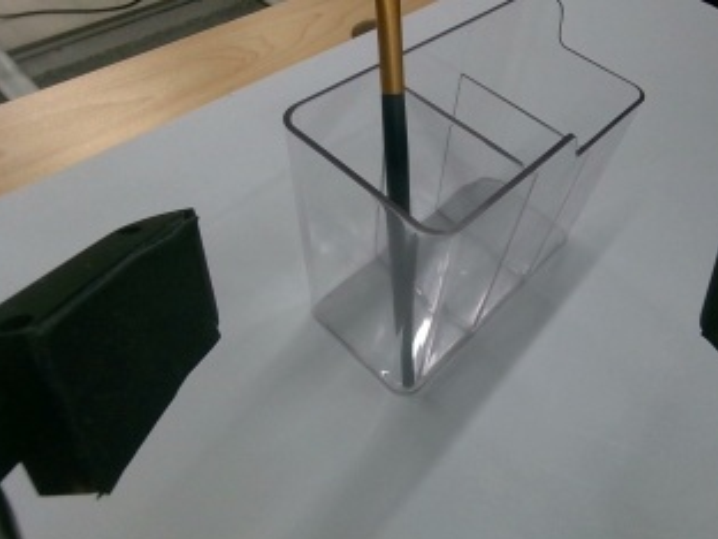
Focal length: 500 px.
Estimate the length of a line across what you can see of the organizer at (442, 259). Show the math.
Physical size ≈ 14.4 cm
Edges: (310, 294), (562, 42)
Apparent size = √((562 - 310)² + (294 - 42)²) = 356 px
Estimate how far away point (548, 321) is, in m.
0.229
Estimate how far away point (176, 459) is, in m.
0.177
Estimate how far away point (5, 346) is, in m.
0.053
